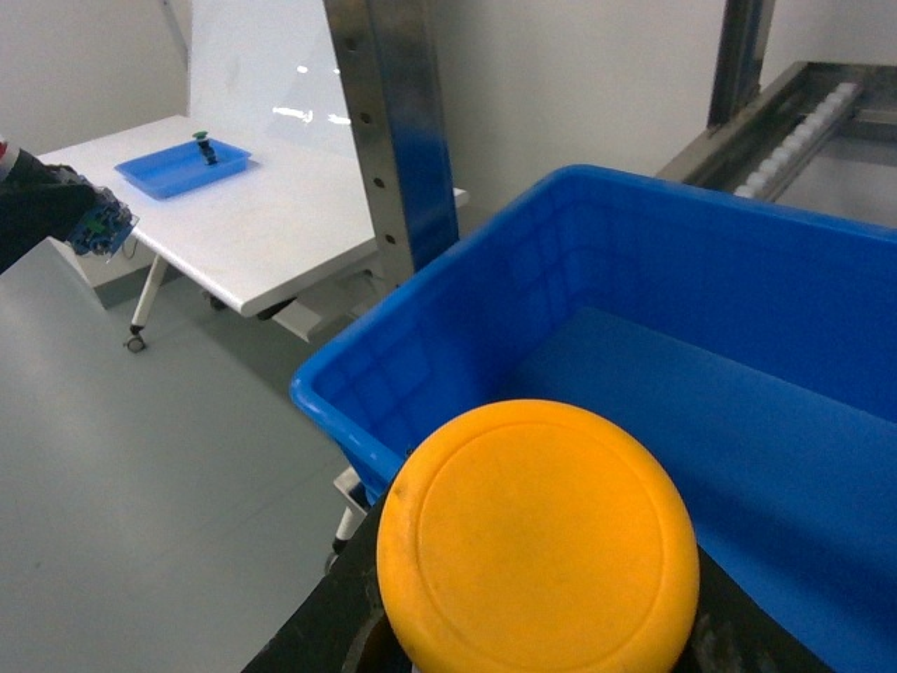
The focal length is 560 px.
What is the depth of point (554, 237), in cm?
51.3
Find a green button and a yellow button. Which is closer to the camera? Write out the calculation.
Green button: pixel (206, 145), depth ≈ 137.1 cm
Yellow button: pixel (540, 540), depth ≈ 6.6 cm
Depths: 6.6 < 137.1
Closer: yellow button
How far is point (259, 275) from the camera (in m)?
0.888
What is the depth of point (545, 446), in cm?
7.2
